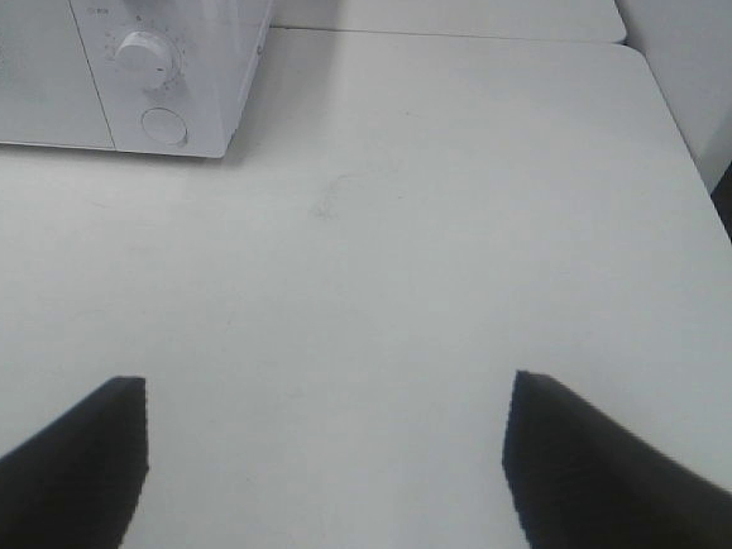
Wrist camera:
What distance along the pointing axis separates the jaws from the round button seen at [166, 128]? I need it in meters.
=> approximately 0.411 m
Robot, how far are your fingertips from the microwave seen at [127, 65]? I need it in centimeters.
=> approximately 39.3 cm
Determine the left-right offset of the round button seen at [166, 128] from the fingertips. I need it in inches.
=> 4.8 in left
